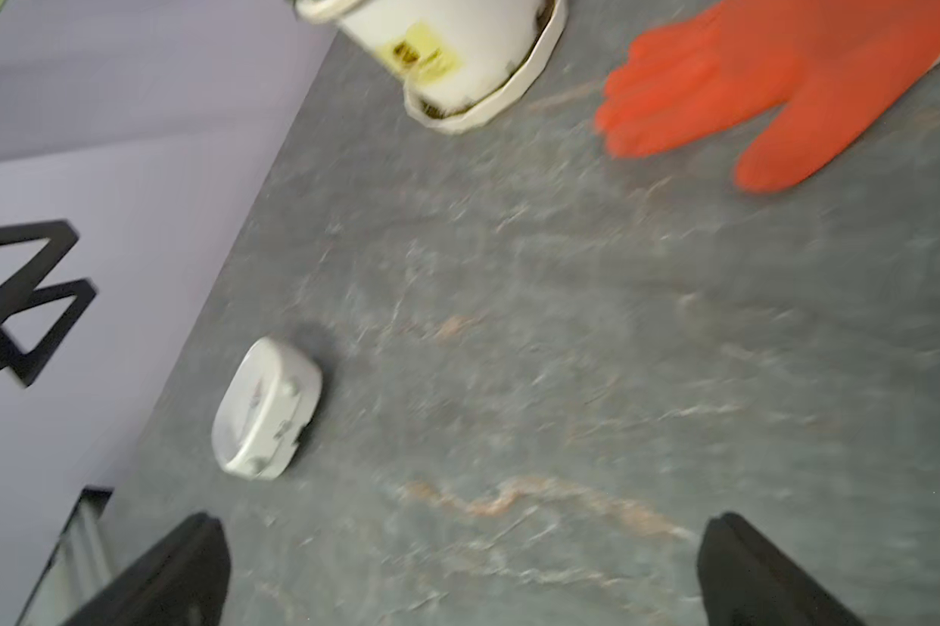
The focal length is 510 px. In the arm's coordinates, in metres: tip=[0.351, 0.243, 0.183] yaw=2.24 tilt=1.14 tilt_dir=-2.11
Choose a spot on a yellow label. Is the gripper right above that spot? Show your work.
Yellow label: pixel (416, 54)
Going straight down, the gripper lands at: (713, 576)
Offset right in the picture ≈ -0.114 m
Offset up in the picture ≈ 0.313 m
Picture right, in the arm's axes = (cos(yaw), sin(yaw)) = (cos(2.24), sin(2.24)) = (-0.620, 0.784)
Picture up, in the arm's axes = (-sin(yaw), cos(yaw)) = (-0.784, -0.620)
Move = offset right * picture right + offset up * picture up = -0.114 * (-0.620, 0.784) + 0.313 * (-0.784, -0.620) = (-0.175, -0.283) m
Goal = tip + move = (0.351, 0.243) + (-0.175, -0.283) = (0.176, -0.040) m
Distance to move = sqrt((-0.175)^2 + (-0.283)^2) = 0.333 m
Lined up (within 0.02 m)? 0.333 >= 0.02, so no
